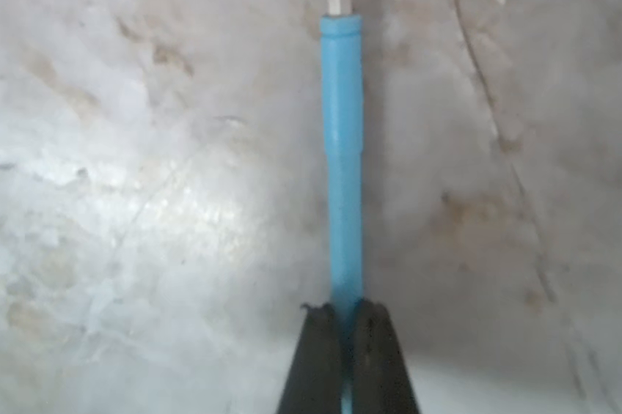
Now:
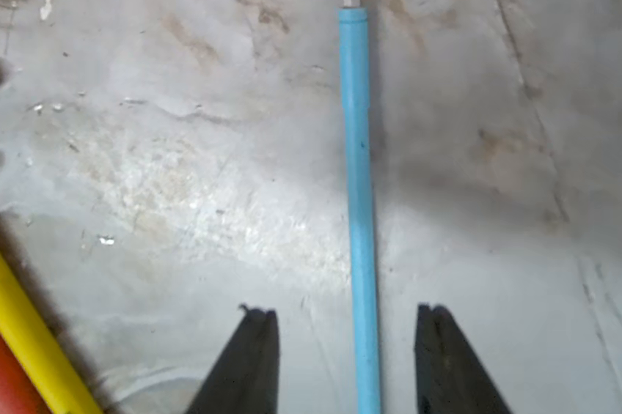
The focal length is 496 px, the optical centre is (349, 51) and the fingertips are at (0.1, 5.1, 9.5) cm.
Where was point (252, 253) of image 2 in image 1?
[162, 351]
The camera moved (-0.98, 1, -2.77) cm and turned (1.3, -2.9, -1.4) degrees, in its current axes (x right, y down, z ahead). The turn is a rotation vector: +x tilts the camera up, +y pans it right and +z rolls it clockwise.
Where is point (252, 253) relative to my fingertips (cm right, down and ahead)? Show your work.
Match in image 1: (162, 351)
Lens distortion: small
Corrected for the turn = (162, 351) rotated by (-1.3, 2.9, 1.4) degrees = (180, 357)
Parallax in y = 357 - 253 = 104 px
Pixels from centre = 357 - 51 = 306 px
Depth = (focal length * move down - pixels from centre * move ahead) / parallax = (496 * 1 - 306 * (-2.77)) / 104 = (496 - (-847.62)) / 104 = 1343.62 / 104 = 12.9 cm
Right of the camera ~ -2.5 cm
Down from the camera ~ 4.9 cm
Offset = (right, down, depth) - fingertips = (-2.5, 4.9, 12.9) - (0.1, 5.1, 9.5) = (-2.6, -0.2, 3.4) cm
Between the fingers? no
